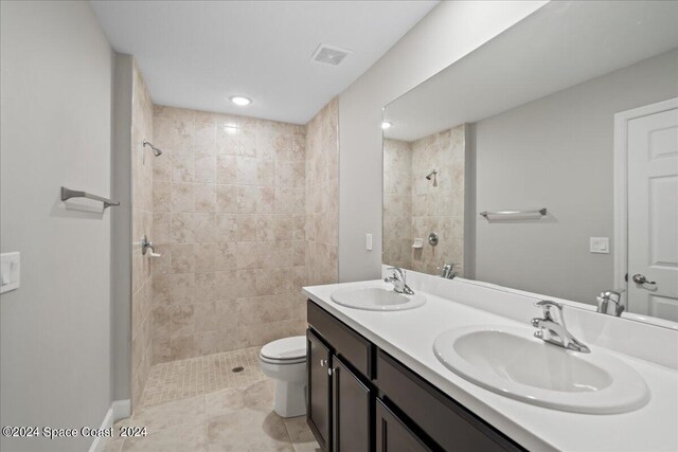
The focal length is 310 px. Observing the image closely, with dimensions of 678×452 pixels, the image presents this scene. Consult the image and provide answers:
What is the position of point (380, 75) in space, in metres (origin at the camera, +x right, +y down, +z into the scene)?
(0.28, -0.99, 2.07)

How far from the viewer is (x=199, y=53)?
2016mm

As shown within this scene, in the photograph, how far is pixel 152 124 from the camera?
278 cm

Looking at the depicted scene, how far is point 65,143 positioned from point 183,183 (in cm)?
163

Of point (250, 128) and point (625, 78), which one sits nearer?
point (625, 78)

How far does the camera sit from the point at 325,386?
1.55 m

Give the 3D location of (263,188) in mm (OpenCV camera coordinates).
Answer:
(-773, -378, 3215)

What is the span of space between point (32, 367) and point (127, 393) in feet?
3.81

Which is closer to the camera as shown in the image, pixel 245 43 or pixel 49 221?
pixel 49 221

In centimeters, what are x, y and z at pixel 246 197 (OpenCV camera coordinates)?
(-93, -29, 315)

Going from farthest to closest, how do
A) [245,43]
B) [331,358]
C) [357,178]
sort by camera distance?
[357,178] > [245,43] > [331,358]

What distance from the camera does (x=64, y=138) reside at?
1.29 metres

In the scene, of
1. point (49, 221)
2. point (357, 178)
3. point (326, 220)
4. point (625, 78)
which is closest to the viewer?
point (625, 78)

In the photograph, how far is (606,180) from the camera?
3.23ft

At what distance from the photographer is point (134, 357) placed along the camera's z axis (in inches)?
81.4

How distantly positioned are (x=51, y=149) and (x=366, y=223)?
1.69m

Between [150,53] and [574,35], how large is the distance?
2.26 metres

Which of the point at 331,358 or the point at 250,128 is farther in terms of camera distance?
the point at 250,128

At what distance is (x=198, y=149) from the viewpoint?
9.71 ft

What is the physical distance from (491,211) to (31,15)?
1.84 meters

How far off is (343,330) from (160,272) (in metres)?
2.20

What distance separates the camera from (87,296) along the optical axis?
5.04ft

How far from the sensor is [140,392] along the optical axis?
2258 millimetres
